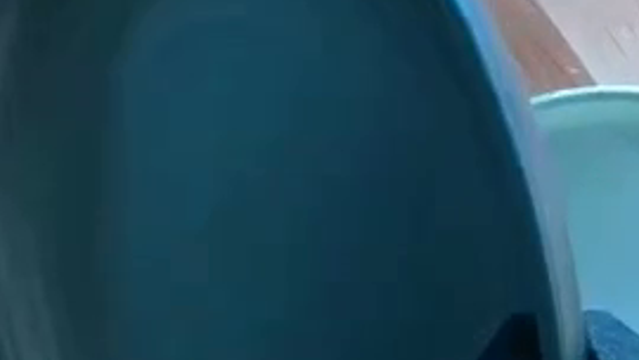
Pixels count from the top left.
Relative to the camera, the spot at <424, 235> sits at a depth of 5 in.
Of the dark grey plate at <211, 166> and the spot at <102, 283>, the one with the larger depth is the spot at <102, 283>.
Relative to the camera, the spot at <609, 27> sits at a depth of 11 in.
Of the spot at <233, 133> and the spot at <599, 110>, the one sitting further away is the spot at <599, 110>.
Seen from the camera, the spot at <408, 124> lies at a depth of 5 in.
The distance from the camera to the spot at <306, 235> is 6 in.
